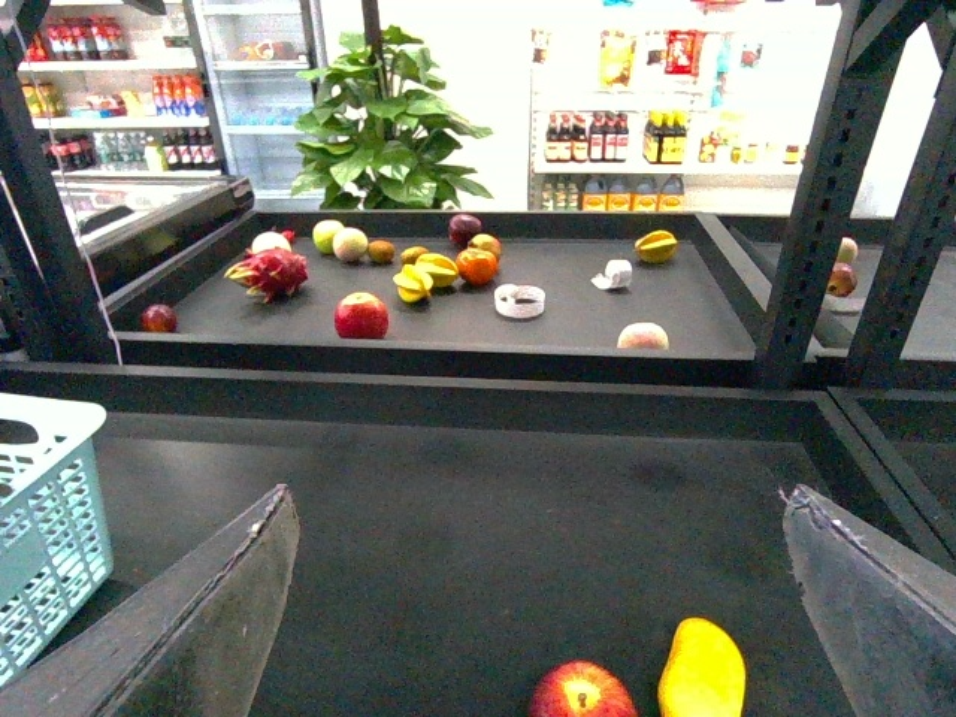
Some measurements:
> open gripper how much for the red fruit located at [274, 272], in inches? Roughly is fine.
Somewhere near 4 inches.
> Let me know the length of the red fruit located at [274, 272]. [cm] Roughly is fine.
It's about 14 centimetres long.
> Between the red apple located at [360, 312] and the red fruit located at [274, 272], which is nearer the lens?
It looks like the red apple is nearer.
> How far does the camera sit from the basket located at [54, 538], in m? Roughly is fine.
Around 0.53 metres.
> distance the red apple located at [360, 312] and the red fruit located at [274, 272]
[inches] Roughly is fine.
My estimate is 12 inches.
